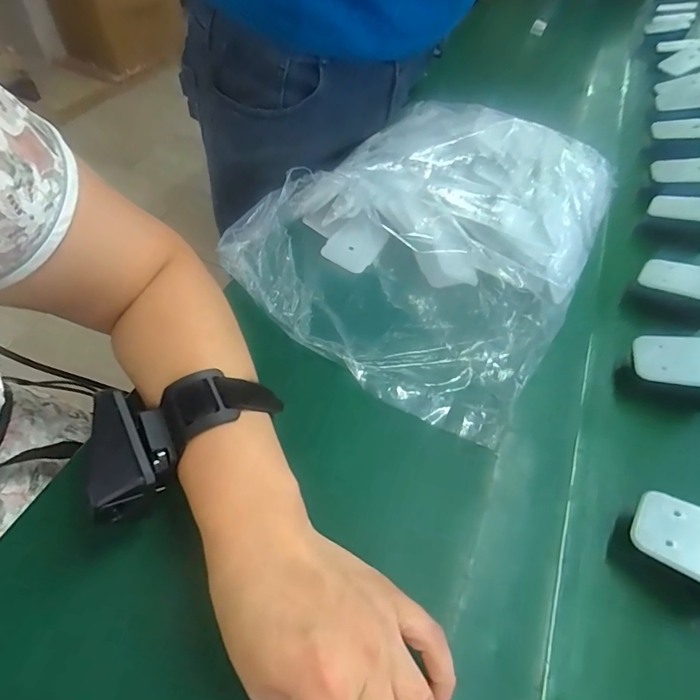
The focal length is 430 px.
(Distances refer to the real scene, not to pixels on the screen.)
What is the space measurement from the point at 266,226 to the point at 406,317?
138 millimetres

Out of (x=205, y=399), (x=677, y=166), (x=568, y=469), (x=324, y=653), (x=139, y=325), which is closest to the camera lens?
(x=324, y=653)

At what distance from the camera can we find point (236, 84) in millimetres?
415

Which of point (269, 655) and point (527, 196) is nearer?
point (269, 655)

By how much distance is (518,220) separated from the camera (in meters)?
0.364

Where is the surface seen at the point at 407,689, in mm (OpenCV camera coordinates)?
(24, 142, 182)

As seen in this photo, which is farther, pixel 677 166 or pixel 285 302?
pixel 677 166

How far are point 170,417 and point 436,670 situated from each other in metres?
0.177

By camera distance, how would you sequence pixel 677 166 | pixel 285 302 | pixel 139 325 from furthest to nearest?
pixel 677 166 → pixel 285 302 → pixel 139 325

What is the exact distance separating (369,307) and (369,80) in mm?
252

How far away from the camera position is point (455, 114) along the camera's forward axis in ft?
1.474

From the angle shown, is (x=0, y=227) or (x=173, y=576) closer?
(x=0, y=227)

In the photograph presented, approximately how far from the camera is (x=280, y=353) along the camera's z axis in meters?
0.339

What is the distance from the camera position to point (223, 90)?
42.4 centimetres

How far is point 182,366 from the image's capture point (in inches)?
10.18

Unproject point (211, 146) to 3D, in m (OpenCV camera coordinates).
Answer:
(-0.157, -0.230, 0.492)

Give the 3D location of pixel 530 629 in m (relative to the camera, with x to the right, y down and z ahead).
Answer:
(0.095, 0.147, 0.228)

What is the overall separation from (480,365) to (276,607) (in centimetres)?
21.7

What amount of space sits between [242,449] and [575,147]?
398mm

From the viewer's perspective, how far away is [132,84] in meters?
1.682

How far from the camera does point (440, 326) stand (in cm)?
34.9

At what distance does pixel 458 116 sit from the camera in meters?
0.441

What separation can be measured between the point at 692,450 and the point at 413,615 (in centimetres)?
25.5
